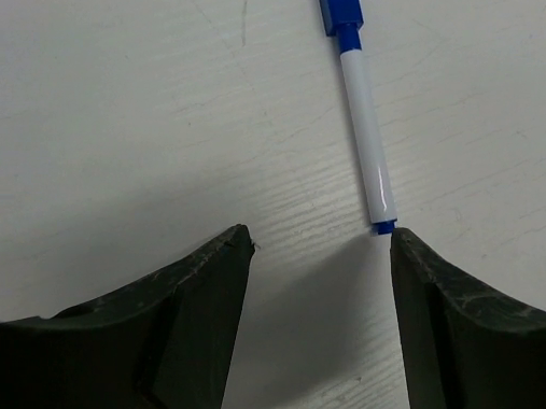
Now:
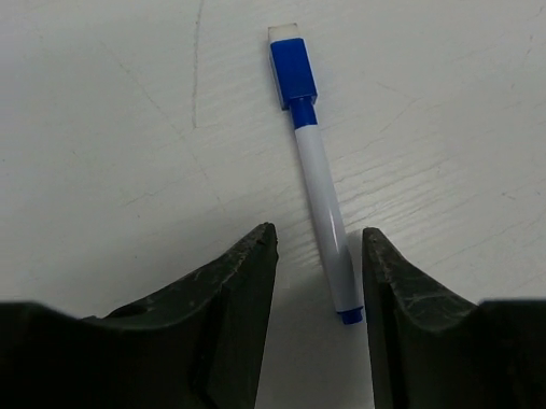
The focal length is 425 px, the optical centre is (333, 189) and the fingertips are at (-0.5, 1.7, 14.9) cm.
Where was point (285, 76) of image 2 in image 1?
[335, 2]
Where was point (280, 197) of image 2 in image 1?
[322, 118]
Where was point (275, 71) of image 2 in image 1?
out of view
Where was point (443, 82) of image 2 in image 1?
[470, 25]
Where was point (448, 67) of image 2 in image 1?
[476, 12]
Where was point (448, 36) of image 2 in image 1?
out of view
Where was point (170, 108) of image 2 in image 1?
[221, 22]
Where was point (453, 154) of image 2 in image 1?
[477, 92]
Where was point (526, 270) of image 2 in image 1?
[533, 201]
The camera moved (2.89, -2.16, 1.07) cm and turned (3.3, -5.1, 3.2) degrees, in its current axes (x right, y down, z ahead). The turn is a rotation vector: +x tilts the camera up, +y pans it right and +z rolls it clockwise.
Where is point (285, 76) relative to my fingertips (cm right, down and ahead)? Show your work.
Same point in image 1: (335, 2)
Lens distortion: small
With the camera's turn undone = (335, 2) rotated by (-3.3, 5.1, -3.2) degrees = (363, 29)
Disparity in x = 363 - 285 = 78 px
Pixels from centre = 363 - 333 = 30 px
Depth = (focal length * move right - pixels from centre * move ahead) / disparity = (425 * 2.89 - 30 * 1.07) / 78 = (1228.25 - 32.1) / 78 = 1196.15 / 78 = 15.3 cm
Right of the camera = (x - centre x) * depth / focal length = (285 - 333) * 15.3 / 425 = -1.7 cm
Down from the camera = (y - centre y) * depth / focal length = (76 - 189) * 15.3 / 425 = -4.1 cm
From the fingertips = (right, down, depth) - fingertips = (-1.7, -4.1, 15.3) - (-0.5, 1.7, 14.9) = (-1.2, -5.8, 0.4) cm
Between the fingers? no
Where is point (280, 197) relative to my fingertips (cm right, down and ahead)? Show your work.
Same point in image 1: (322, 118)
Lens distortion: small
With the camera's turn undone = (322, 118) rotated by (-3.3, 5.1, -3.2) degrees = (357, 143)
Disparity in x = 357 - 280 = 77 px
Pixels from centre = 357 - 333 = 24 px
Depth = (focal length * move right - pixels from centre * move ahead) / disparity = (425 * 2.89 - 24 * 1.07) / 77 = (1228.25 - 25.68) / 77 = 1202.57 / 77 = 15.6 cm
Right of the camera = (x - centre x) * depth / focal length = (280 - 333) * 15.6 / 425 = -1.9 cm
Down from the camera = (y - centre y) * depth / focal length = (197 - 189) * 15.6 / 425 = 0.3 cm
From the fingertips = (right, down, depth) - fingertips = (-1.9, 0.3, 15.6) - (-0.5, 1.7, 14.9) = (-1.4, -1.4, 0.7) cm
Between the fingers? maybe
